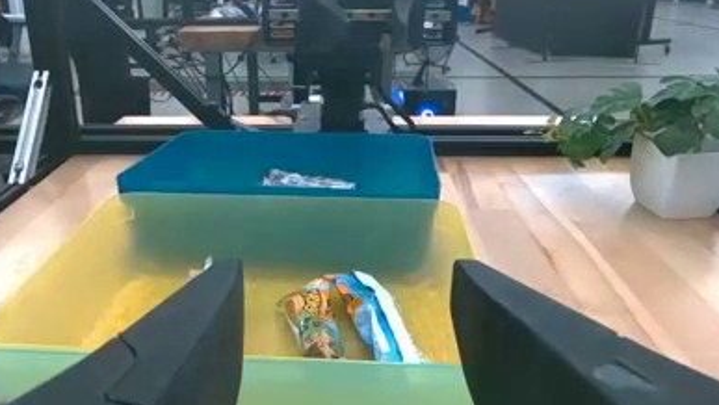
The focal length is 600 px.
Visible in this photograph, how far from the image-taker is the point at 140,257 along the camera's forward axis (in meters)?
0.449

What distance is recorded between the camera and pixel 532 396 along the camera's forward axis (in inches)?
3.17

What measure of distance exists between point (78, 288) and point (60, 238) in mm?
192

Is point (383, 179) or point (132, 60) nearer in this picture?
point (383, 179)

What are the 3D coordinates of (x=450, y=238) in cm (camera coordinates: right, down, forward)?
(6.2, 2.5, 42.9)

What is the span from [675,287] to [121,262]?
0.420 m

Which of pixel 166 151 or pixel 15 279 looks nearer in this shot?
pixel 15 279

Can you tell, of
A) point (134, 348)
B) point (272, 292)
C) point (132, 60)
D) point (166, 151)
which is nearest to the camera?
point (134, 348)

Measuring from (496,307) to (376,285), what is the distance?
0.315m

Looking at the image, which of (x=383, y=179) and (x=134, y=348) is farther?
(x=383, y=179)

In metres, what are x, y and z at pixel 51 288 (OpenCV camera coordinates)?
(-0.182, 0.051, 0.339)

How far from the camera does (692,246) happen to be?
0.546 meters

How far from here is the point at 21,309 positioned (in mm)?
309

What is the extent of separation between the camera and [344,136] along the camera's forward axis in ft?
1.967

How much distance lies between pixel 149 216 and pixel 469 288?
381 millimetres

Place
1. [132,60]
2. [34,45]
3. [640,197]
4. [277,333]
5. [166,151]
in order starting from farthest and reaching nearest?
[132,60], [34,45], [640,197], [166,151], [277,333]

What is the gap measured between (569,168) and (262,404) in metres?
0.556

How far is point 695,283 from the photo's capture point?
489mm

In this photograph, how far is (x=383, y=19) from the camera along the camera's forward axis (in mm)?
561

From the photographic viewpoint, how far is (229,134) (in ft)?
1.973

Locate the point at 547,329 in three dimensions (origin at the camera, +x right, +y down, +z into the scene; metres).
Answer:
(0.024, 0.016, 0.079)

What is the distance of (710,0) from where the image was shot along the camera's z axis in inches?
191.39

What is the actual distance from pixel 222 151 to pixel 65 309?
27.8 centimetres
